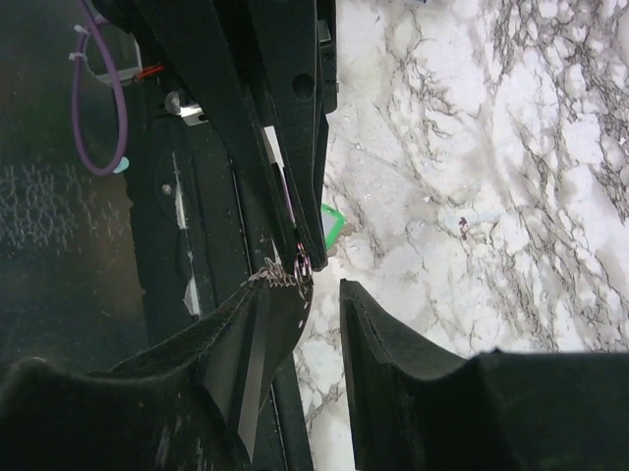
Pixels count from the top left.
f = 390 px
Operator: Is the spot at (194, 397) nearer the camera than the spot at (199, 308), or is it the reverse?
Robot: The spot at (194, 397) is nearer.
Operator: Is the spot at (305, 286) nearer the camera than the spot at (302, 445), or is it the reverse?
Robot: The spot at (305, 286) is nearer.
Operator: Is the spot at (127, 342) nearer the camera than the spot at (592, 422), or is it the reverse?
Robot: The spot at (592, 422) is nearer.
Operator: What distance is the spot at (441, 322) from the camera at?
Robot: I'd estimate 0.410 m.
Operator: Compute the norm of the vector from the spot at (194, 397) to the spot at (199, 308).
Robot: Close to 0.378 m.
